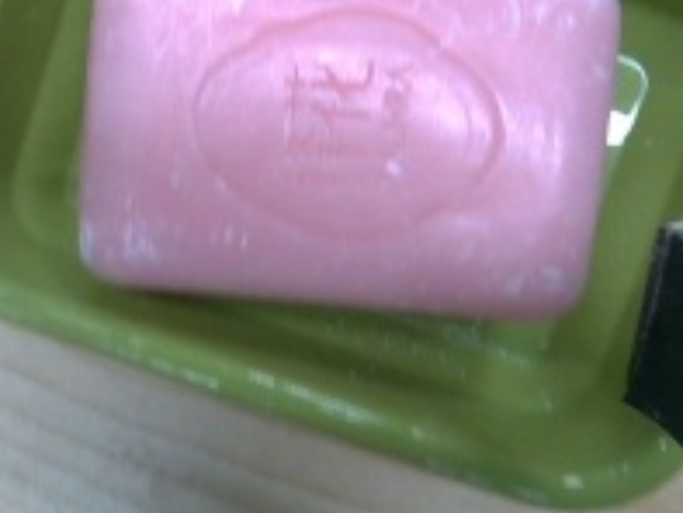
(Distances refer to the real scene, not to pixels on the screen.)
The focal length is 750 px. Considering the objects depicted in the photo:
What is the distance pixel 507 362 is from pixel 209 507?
6.7cm

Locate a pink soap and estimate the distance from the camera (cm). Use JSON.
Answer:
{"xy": [344, 154], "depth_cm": 10.0}

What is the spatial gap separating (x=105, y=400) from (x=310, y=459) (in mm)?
44

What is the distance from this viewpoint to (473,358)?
0.141 meters

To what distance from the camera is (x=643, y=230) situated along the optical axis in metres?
0.137

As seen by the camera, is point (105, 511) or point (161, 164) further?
point (105, 511)

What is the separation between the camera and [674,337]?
0.093 m

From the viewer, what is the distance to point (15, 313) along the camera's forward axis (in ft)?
0.351

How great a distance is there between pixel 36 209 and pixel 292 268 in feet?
0.181

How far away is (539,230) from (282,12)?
45 mm

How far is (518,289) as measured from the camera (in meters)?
0.107

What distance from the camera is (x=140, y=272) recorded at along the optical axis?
104 millimetres

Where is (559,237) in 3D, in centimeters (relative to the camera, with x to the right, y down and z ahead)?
(2.9, -0.3, 10.6)

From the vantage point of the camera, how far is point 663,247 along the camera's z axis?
94mm

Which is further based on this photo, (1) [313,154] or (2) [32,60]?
(2) [32,60]

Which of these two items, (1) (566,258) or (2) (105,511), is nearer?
(1) (566,258)

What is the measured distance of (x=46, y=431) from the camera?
15.1cm

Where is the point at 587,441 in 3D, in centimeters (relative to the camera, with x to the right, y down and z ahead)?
(3.8, 2.9, 12.5)
